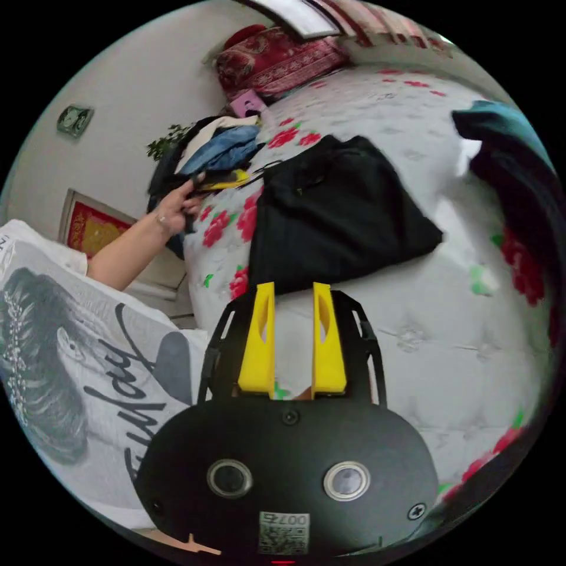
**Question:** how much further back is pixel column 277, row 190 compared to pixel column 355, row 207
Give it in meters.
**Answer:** 0.085 m

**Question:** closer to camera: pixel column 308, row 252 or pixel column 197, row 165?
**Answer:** pixel column 308, row 252

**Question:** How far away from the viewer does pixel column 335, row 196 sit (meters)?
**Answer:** 0.220 m

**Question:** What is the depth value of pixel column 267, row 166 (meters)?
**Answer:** 0.390 m

